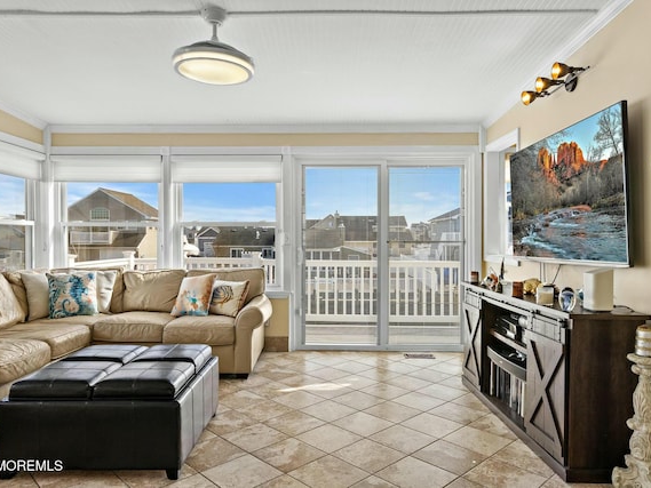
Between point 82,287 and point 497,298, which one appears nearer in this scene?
point 497,298

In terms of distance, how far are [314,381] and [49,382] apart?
6.96 ft

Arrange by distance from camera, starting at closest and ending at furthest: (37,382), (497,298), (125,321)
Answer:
(37,382) → (497,298) → (125,321)

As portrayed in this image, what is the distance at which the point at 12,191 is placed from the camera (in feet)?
14.8

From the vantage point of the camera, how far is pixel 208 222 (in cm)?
502

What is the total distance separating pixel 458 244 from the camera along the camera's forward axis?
499cm

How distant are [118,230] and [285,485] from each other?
12.4 ft

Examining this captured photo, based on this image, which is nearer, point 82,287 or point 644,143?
point 644,143

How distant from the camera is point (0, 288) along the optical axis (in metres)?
3.68

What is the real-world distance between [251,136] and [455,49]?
2555 millimetres

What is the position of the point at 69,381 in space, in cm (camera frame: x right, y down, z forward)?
(-130, 69, 225)

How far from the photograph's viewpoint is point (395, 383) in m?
3.81

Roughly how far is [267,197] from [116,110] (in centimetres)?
174

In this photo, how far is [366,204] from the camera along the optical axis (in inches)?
197

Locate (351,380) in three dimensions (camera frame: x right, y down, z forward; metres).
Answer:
(0.23, 1.17, 3.89)

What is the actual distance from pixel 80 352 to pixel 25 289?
170cm

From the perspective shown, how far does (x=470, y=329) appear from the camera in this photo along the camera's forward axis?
146 inches

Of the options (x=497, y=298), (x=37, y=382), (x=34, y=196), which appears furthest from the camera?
(x=34, y=196)

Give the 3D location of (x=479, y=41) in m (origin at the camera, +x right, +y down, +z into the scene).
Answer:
(0.99, -1.30, 2.91)

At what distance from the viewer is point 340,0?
2403 mm

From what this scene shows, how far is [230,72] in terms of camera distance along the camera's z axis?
264 cm

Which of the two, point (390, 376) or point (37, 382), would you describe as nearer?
point (37, 382)

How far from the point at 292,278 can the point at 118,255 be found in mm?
2008
